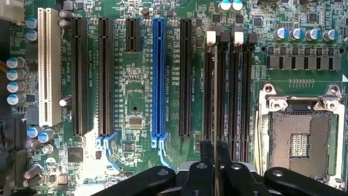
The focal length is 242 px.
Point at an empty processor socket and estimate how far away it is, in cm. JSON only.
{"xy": [304, 140], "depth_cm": 19.9}
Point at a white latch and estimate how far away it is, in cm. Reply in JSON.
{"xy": [211, 37], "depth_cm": 17.4}
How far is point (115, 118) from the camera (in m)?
0.19
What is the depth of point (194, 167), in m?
0.11
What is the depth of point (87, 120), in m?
0.19
